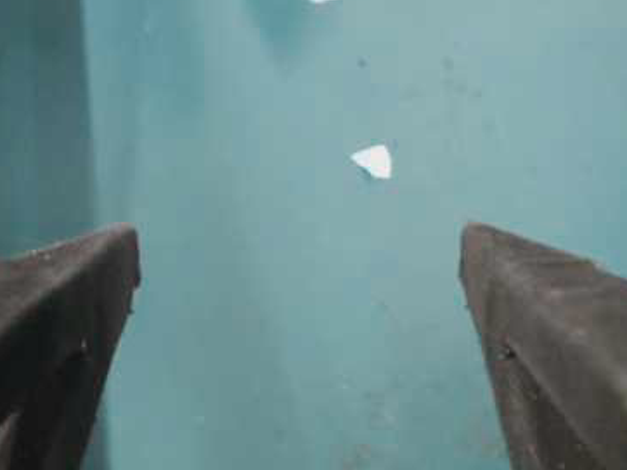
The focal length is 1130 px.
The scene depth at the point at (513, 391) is 13 cm.
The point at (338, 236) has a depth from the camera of 28 cm.
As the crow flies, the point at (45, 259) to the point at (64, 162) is 17 cm.
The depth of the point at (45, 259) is 13 cm.
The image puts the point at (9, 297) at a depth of 11 cm.
